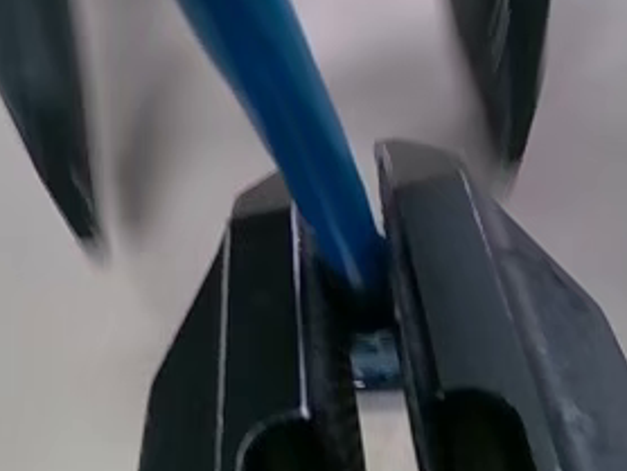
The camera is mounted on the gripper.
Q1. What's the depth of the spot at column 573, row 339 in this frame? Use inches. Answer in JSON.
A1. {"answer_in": 2.7}

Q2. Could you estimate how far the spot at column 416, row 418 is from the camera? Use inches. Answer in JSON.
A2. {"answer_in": 2.6}

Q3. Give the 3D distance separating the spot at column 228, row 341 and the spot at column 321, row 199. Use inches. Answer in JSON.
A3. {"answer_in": 0.5}

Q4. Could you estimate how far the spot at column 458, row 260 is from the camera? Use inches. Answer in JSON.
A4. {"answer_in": 2.8}

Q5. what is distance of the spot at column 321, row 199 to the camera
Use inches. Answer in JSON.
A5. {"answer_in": 2.6}

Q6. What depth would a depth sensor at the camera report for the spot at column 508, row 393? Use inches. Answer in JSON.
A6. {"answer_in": 2.5}

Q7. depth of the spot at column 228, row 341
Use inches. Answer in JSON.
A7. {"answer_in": 2.8}

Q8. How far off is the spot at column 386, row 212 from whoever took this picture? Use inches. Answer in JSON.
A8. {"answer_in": 3.1}

